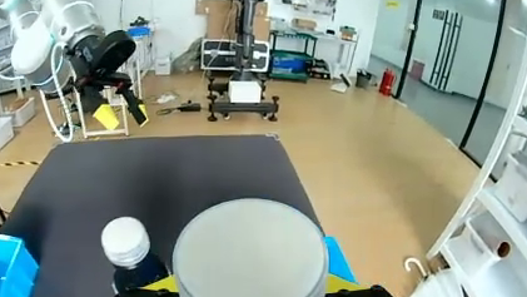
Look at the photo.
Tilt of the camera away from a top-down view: 59 degrees
